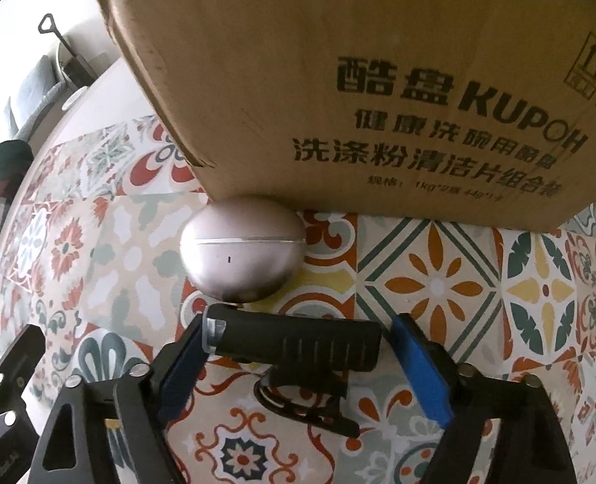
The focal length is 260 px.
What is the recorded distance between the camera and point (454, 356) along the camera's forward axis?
4.19 inches

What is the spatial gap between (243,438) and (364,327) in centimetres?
8.3

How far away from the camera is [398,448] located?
90 millimetres

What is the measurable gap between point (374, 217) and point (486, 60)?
0.105 meters

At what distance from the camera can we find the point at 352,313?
12.2cm

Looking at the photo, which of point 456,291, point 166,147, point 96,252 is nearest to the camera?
point 456,291

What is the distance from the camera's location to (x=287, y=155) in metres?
0.098

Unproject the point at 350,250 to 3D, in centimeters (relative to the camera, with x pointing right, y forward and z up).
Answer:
(2.7, 13.5, -0.4)

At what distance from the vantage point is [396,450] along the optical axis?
0.296 ft

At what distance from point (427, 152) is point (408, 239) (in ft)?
0.200

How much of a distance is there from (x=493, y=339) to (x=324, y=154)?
131 mm

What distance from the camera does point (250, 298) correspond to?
11.2 cm

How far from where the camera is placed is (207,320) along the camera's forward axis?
94mm

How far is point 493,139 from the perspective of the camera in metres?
0.068

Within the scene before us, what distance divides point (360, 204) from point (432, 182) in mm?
40

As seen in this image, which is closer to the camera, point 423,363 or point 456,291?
point 423,363

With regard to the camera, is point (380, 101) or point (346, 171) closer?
point (380, 101)

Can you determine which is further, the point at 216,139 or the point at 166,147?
the point at 166,147

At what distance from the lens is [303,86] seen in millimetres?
67

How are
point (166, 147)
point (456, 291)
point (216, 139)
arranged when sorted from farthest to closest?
point (166, 147) > point (456, 291) > point (216, 139)

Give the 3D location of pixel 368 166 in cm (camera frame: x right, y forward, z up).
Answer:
(2.8, 9.9, 3.0)

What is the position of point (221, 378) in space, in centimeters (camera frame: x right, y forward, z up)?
(-3.8, 11.3, -6.8)

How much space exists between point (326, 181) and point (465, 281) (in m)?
0.094
